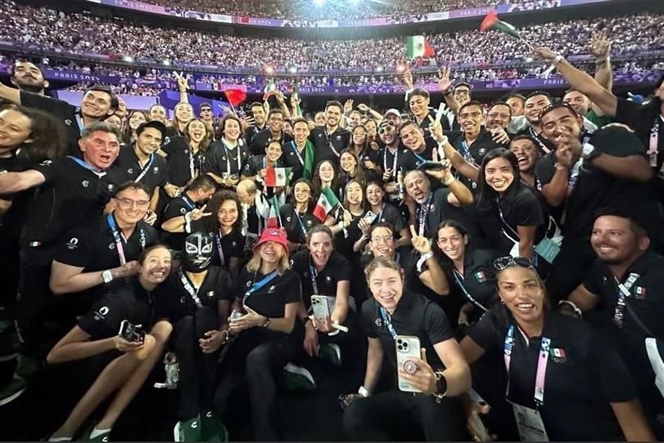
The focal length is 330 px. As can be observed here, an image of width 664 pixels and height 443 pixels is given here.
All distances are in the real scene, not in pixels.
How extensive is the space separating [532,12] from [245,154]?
1.92 metres

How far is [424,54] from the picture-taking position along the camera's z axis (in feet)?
5.63

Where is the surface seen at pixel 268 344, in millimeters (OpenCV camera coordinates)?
(-294, 571, 1517)

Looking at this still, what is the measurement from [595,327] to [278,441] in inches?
45.9

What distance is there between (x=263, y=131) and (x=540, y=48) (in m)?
1.68

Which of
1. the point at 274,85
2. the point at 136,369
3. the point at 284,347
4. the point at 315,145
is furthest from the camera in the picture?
the point at 315,145

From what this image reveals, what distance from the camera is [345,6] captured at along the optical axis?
1.61 m

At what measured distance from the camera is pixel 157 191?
165 centimetres

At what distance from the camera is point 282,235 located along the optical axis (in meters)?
1.69

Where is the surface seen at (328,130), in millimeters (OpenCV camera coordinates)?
(-27, -635, 2277)

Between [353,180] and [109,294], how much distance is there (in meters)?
1.37

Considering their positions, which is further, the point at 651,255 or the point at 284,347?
the point at 284,347

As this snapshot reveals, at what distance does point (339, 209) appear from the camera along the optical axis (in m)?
2.00

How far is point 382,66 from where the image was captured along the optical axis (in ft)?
5.85

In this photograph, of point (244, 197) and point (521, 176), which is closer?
point (521, 176)

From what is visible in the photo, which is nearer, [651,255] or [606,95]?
[651,255]

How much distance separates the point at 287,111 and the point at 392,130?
2.27ft

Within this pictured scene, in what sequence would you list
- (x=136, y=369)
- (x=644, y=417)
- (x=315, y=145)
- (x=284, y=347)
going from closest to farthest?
1. (x=644, y=417)
2. (x=136, y=369)
3. (x=284, y=347)
4. (x=315, y=145)

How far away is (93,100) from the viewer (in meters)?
1.49

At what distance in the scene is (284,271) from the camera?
1643 mm

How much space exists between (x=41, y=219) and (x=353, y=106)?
1.64 metres

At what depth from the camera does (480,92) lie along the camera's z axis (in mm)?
1858

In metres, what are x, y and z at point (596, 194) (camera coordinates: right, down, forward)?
(1.00, -0.10, 1.23)
